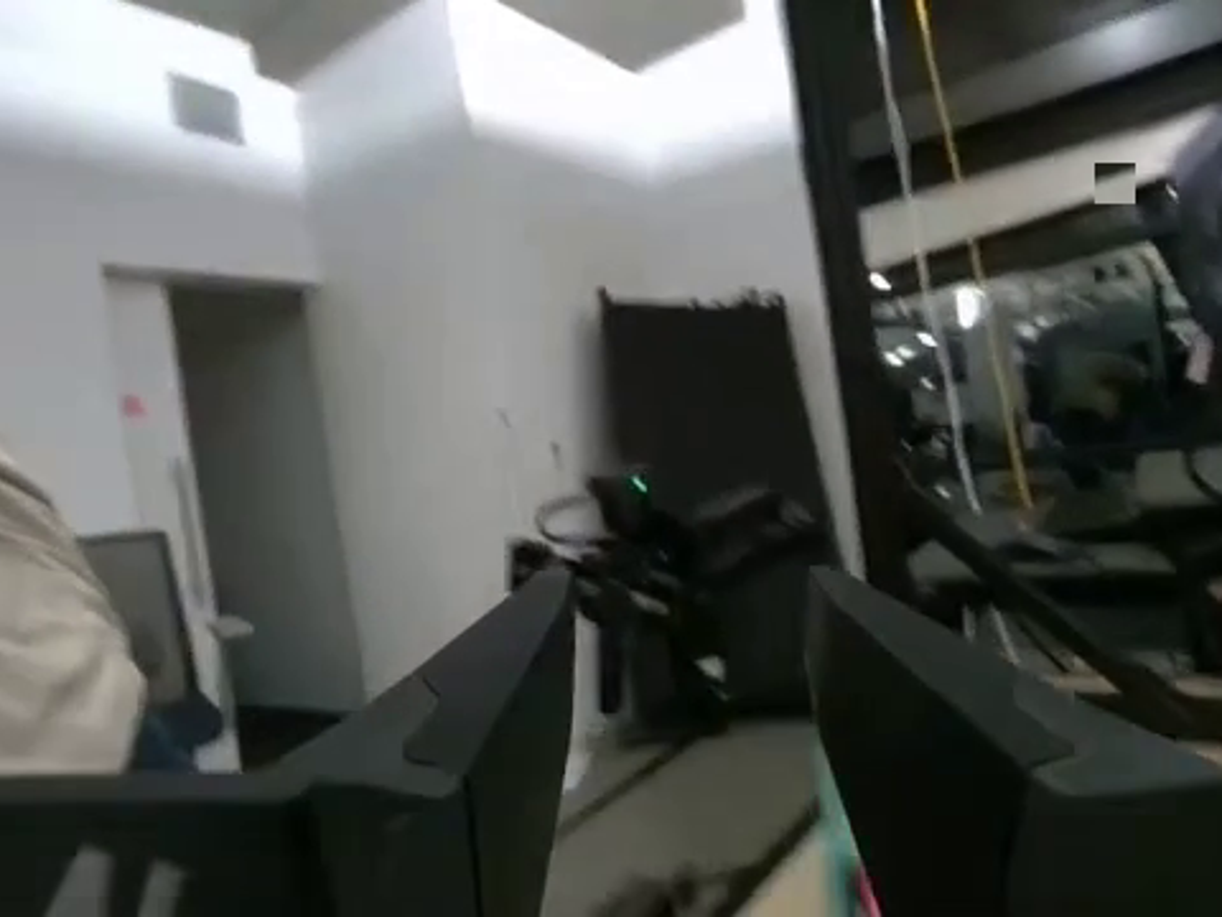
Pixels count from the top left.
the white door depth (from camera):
3366 mm
